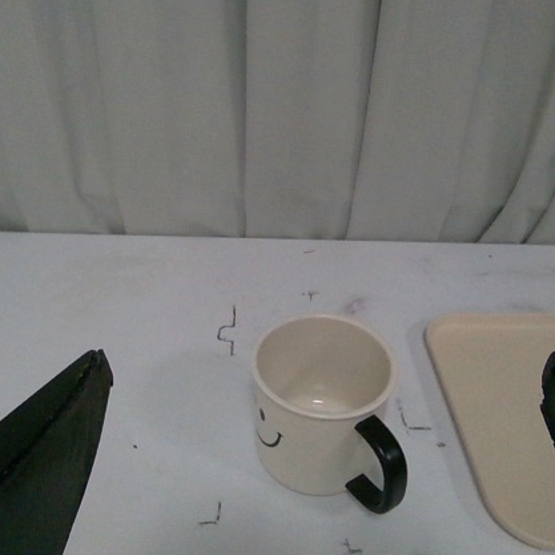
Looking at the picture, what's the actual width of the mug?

About 0.080 meters.

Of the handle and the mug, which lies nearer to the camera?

The handle.

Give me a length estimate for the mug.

About 0.117 meters.

